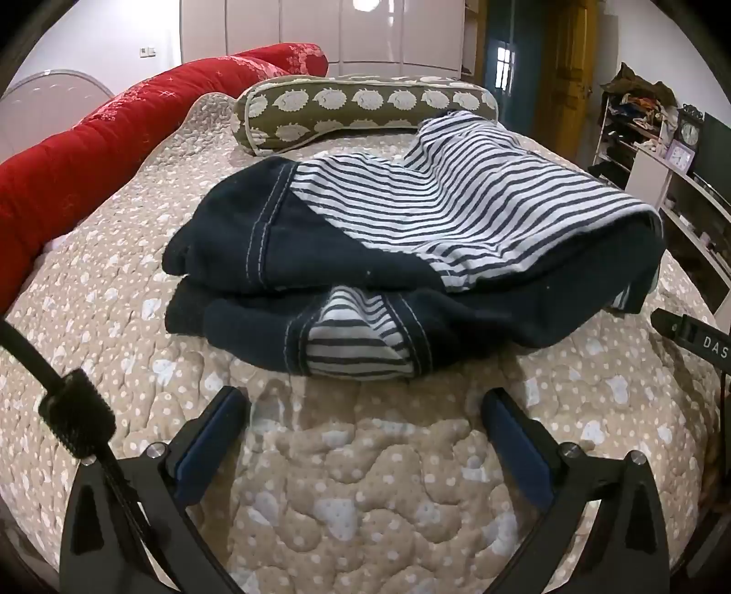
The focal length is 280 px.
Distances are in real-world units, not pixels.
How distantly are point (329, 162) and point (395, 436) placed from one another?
0.479ft

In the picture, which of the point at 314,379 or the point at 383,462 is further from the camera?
the point at 314,379

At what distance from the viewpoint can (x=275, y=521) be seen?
69 mm

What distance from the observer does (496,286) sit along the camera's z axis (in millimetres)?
108

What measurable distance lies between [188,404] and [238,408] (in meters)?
0.027

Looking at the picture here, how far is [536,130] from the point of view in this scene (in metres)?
2.142

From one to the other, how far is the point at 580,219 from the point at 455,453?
0.343ft

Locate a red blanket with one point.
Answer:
[92,151]

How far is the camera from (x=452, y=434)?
3.63 inches

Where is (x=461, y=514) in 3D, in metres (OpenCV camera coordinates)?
(0.033, 0.069, 0.071)

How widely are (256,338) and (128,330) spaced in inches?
3.90

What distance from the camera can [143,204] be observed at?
9.51 inches

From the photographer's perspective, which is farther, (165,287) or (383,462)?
(165,287)

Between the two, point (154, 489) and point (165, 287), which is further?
point (165, 287)

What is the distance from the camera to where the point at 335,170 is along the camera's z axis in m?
0.148

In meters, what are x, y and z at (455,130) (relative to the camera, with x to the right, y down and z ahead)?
(0.062, -0.120, 0.157)

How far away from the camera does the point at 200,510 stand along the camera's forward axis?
6.7cm

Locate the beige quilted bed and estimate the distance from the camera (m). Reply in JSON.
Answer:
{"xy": [366, 480], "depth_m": 0.081}

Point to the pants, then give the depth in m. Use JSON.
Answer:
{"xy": [347, 256], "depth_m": 0.110}

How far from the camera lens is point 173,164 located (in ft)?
1.127

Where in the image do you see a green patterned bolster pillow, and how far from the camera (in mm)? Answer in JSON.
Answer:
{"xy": [366, 108], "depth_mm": 311}
